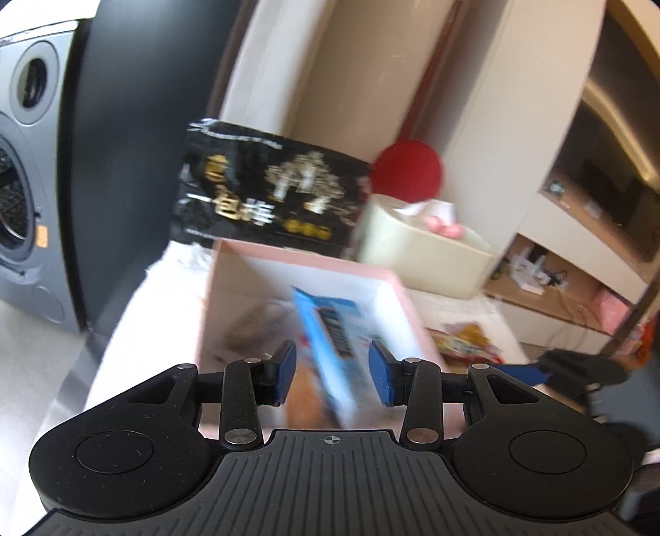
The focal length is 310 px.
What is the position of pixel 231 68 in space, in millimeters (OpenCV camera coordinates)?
(-143, -294, 358)

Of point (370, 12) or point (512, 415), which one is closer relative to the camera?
point (512, 415)

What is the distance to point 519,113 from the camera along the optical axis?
820 mm

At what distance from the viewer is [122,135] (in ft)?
1.391

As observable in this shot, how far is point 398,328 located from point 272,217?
0.205m

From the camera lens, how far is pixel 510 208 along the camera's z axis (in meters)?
1.027

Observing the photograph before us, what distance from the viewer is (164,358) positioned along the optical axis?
23.1 centimetres

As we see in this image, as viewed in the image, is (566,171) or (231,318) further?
(566,171)

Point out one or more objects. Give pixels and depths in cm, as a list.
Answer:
- pink box (383,280): 33.9 cm

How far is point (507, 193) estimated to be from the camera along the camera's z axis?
38.98 inches

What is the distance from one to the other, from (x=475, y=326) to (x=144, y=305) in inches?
16.94

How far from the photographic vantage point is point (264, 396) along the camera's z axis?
0.312 feet

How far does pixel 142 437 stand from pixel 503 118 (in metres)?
1.149

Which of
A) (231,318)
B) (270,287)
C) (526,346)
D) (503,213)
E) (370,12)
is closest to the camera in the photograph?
(231,318)

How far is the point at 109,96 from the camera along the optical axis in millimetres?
382

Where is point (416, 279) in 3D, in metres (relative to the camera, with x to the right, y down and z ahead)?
(0.130, 0.010, 0.460)

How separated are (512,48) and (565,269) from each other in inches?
58.91

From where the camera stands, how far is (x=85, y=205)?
499 mm
